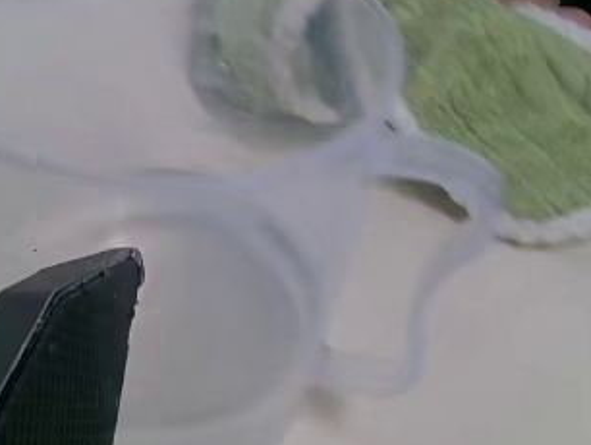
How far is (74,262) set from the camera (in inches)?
3.59

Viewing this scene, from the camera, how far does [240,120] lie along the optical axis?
0.28 meters

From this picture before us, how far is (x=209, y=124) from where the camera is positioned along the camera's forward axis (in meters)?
0.28

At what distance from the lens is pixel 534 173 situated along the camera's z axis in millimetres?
280

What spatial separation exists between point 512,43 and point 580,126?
41 millimetres

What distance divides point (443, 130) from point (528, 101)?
0.04 metres

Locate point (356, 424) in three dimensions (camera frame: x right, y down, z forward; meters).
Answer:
(0.017, 0.055, 0.211)

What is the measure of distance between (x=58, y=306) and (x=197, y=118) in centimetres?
21.6

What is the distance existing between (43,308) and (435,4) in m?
0.24

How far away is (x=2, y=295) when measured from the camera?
77 mm

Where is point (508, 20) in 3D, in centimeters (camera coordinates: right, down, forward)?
(8.0, -7.6, 28.8)

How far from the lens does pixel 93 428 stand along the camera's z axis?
8.2 cm

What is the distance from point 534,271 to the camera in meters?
0.27

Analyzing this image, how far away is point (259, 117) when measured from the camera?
284 millimetres

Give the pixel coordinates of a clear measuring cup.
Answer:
(170,296)
